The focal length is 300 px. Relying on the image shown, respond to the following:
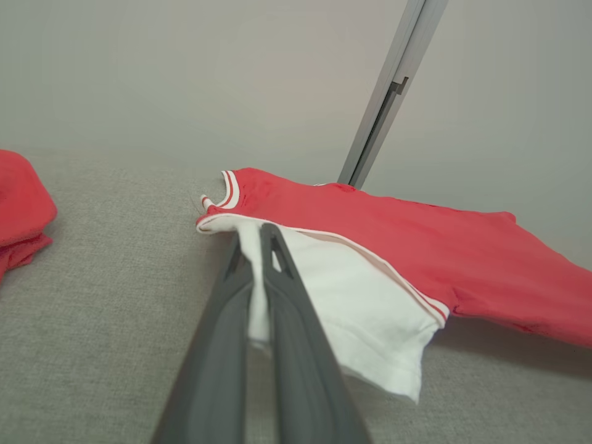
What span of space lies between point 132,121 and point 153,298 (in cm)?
53.6

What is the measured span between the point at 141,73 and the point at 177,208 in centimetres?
41.4

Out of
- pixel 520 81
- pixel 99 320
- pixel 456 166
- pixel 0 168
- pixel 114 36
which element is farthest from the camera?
pixel 456 166

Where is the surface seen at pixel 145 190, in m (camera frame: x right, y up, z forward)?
(-0.158, 0.033, 0.304)

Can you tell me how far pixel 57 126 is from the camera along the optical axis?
22.88 inches

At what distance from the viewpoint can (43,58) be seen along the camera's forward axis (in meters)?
0.508

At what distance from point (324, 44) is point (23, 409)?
2.054 feet

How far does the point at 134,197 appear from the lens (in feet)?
0.949

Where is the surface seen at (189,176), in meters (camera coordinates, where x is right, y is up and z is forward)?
(-0.134, 0.057, 0.367)

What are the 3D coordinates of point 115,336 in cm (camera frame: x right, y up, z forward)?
(-10.6, -6.8, 16.9)

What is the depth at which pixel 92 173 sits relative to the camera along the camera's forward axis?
1.027 ft

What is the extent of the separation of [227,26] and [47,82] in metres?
0.376

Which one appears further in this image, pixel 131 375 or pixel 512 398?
pixel 512 398

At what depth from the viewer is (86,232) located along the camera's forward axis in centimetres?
23.0

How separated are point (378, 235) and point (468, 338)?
0.110 meters

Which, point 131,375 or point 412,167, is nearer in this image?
point 131,375

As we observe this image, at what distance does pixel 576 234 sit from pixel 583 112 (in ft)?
1.217

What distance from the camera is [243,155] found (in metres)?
0.661

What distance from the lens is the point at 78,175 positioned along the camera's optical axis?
0.303m

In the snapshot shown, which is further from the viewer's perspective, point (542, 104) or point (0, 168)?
point (542, 104)

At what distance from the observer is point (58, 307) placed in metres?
0.173

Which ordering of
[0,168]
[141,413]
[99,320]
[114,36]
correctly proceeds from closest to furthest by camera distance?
[141,413] → [99,320] → [0,168] → [114,36]

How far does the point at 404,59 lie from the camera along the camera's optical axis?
0.590 m
